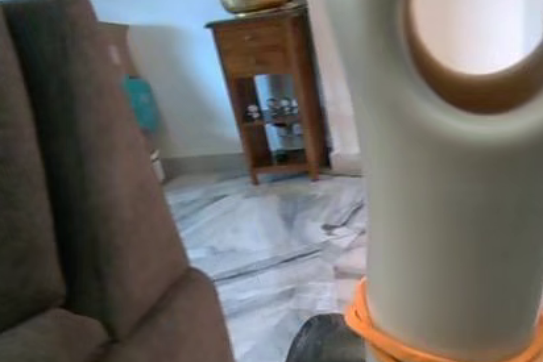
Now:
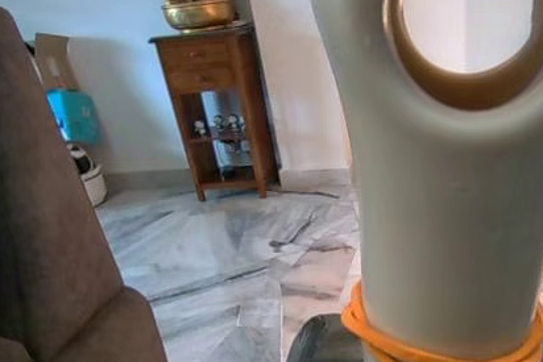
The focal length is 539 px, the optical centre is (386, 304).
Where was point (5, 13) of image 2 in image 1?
out of view
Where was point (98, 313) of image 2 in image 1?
[167, 293]
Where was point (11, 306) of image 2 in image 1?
[88, 284]
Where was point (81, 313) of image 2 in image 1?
[152, 293]
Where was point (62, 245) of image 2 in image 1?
[135, 226]
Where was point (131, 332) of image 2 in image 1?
[198, 312]
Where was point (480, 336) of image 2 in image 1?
on the gripper
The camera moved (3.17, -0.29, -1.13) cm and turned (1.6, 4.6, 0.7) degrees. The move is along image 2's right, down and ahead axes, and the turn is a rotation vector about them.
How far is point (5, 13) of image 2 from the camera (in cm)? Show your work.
In image 1: out of view, so can't triangulate
Depth by eye ~ 71.6 cm
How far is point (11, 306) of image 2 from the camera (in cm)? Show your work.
In image 1: (88, 284)
Lens distortion: small
Without the rotation = (88, 284) rotated by (-1.6, -4.6, -0.7) degrees = (29, 303)
Disparity in x = 29 - 11 = 18 px
Pixels from centre = 29 - 386 = -357 px
Depth = (focal length * move right - pixels from centre * move ahead) / disparity = (539 * 3.17 - (-357) * (-1.13)) / 18 = (1708.63 - 403.41) / 18 = 1305.22 / 18 = 72.5 cm
